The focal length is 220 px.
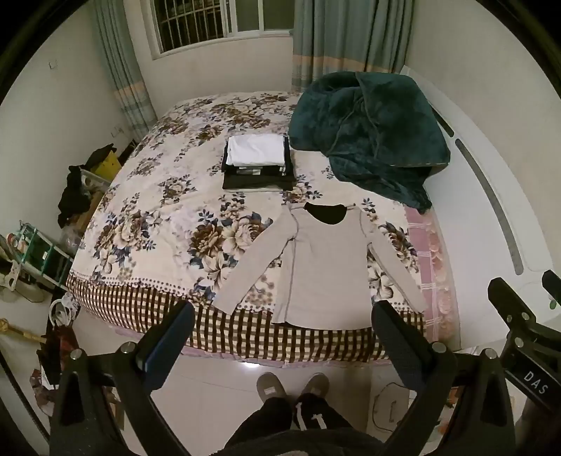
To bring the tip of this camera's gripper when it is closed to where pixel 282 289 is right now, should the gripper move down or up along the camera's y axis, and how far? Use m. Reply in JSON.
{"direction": "down", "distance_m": 0.128}

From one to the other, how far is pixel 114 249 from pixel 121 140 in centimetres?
171.2

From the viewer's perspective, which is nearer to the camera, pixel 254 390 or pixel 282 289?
pixel 282 289

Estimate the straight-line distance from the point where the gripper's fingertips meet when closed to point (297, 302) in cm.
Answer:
52.3

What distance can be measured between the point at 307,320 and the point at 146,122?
89.24 inches

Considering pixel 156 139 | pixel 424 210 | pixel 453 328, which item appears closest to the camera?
pixel 453 328

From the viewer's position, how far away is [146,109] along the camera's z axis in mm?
1522

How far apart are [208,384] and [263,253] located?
2.897ft

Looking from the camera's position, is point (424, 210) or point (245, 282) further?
point (424, 210)

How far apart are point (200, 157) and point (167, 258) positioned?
0.550m

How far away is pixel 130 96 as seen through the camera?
1320 millimetres

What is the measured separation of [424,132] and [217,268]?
3.361ft

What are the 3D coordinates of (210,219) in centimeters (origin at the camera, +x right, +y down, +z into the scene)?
(-26.3, -6.6, 77.8)

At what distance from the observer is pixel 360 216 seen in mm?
781

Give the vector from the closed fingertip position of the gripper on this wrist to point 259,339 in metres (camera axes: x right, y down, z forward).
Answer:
(-0.062, 0.266, 0.444)

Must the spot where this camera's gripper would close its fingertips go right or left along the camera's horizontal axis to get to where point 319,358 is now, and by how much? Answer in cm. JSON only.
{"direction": "right", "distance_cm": 11.7}

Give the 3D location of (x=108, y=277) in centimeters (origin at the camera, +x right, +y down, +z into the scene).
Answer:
(-69.1, 16.3, 64.4)

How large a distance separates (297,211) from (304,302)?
1.116 ft

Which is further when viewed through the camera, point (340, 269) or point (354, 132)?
point (354, 132)

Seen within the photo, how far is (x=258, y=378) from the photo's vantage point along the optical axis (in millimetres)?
937

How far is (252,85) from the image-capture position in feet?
4.826

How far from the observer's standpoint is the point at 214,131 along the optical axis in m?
1.082

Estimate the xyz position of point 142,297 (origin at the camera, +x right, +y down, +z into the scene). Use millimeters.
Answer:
(-482, 210, 614)

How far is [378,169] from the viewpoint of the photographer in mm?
837

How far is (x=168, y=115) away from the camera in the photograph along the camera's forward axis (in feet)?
4.163

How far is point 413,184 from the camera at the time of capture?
0.801m

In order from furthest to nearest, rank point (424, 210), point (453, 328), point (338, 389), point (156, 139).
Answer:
point (156, 139), point (338, 389), point (424, 210), point (453, 328)
